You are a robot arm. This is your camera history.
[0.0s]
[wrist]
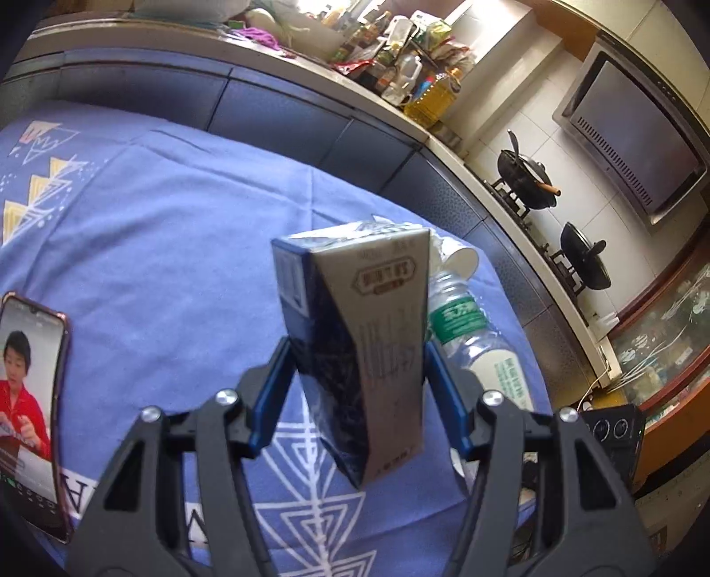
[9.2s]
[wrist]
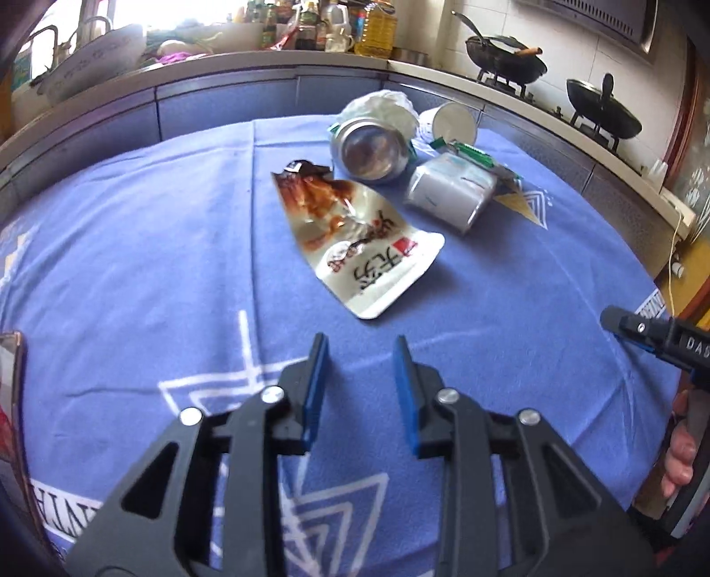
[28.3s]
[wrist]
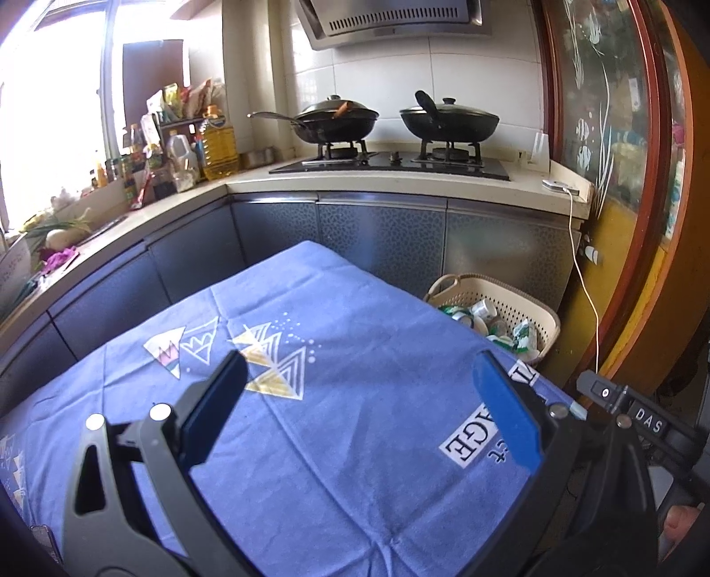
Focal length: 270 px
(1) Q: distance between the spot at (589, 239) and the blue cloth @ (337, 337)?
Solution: 656 mm
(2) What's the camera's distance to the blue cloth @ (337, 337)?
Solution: 338 mm
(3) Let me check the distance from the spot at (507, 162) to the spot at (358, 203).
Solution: 641 mm
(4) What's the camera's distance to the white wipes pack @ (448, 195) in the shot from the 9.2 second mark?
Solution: 192 mm
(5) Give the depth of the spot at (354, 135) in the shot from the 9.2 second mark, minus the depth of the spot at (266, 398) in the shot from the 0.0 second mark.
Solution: 124 mm
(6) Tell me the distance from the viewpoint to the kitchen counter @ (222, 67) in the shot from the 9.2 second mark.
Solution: 410 mm
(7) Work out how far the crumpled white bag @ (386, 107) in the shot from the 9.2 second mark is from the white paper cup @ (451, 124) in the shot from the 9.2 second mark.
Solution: 104 mm
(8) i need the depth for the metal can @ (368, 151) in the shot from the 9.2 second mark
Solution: 211 mm
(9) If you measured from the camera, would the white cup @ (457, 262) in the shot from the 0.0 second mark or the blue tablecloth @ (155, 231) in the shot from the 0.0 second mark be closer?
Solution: the blue tablecloth
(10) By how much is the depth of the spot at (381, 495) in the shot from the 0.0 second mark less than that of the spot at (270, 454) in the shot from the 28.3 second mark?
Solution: 50 mm
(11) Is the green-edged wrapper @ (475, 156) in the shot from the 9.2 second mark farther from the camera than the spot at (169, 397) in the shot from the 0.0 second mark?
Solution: yes
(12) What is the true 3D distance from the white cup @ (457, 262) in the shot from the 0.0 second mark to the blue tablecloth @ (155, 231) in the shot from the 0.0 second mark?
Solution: 390 mm
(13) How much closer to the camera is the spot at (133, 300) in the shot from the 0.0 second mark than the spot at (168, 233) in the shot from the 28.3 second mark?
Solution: 541 mm
